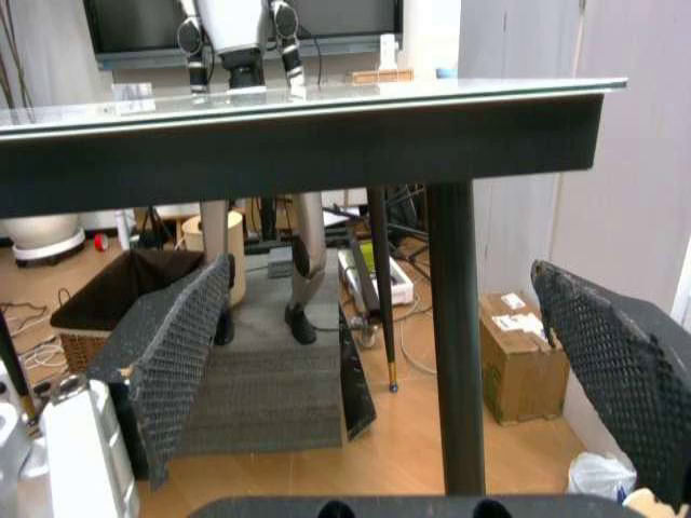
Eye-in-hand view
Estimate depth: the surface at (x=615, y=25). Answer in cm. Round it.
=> Its depth is about 84 cm.
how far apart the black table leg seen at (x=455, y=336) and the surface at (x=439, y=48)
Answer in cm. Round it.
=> They're about 246 cm apart.
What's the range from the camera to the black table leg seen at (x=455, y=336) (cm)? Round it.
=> It's about 35 cm away.
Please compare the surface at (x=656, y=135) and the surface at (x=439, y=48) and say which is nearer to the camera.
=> The surface at (x=656, y=135) sits closer.
